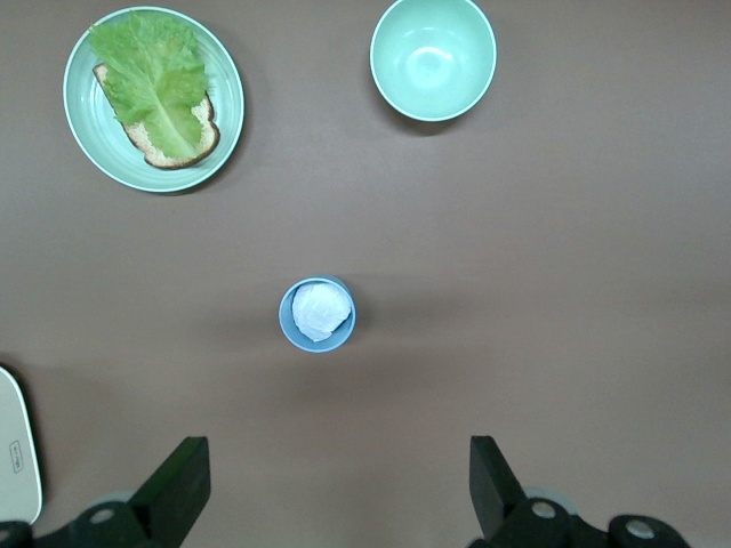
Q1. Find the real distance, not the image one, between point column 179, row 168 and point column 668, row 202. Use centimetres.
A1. Roughly 60.3 centimetres in a straight line.

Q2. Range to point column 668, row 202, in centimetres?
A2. I'd say 55.3 centimetres.

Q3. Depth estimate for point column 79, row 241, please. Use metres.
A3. The depth is 0.539 metres.

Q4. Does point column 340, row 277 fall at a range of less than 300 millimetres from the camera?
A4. No

